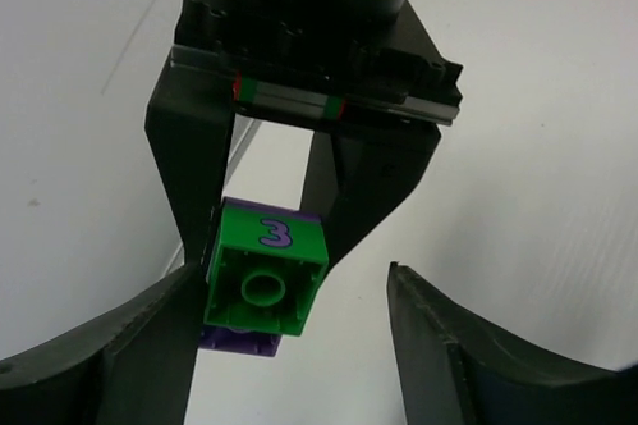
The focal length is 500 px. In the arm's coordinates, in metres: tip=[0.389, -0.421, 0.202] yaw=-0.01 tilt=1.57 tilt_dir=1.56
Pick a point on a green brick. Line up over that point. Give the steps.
Green brick: pixel (269, 260)
Spot straight below the gripper: (295, 279)
Gap right in the image ≈ -0.004 m
Gap up in the image ≈ 0.005 m
Image right, in the arm's axes = (cos(yaw), sin(yaw)) = (cos(-0.01), sin(-0.01)) = (1.000, -0.010)
Image up, in the arm's axes = (-sin(yaw), cos(yaw)) = (0.010, 1.000)
Move = gap right × image right + gap up × image up = -0.004 × (1.000, -0.010) + 0.005 × (0.010, 1.000) = (-0.004, 0.005) m
Target = tip + move = (0.389, -0.421) + (-0.004, 0.005) = (0.385, -0.416) m
Distance to move = √((-0.004)² + 0.005²) = 0.006 m
Already lined up (within 0.02 m)? 0.006 < 0.02, so yes
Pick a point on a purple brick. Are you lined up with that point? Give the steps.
Purple brick: pixel (217, 338)
Spot straight below the gripper: (295, 279)
Gap right in the image ≈ -0.047 m
Gap up in the image ≈ 0.001 m
Image right, in the arm's axes = (cos(yaw), sin(yaw)) = (cos(-0.01), sin(-0.01)) = (1.000, -0.010)
Image up, in the arm's axes = (-sin(yaw), cos(yaw)) = (0.010, 1.000)
Move = gap right × image right + gap up × image up = -0.047 × (1.000, -0.010) + 0.001 × (0.010, 1.000) = (-0.047, 0.001) m
Target = tip + move = (0.389, -0.421) + (-0.047, 0.001) = (0.342, -0.420) m
Distance to move = √((-0.047)² + 0.001²) = 0.047 m
Lined up (within 0.02 m)? 0.047 ≥ 0.02, so no
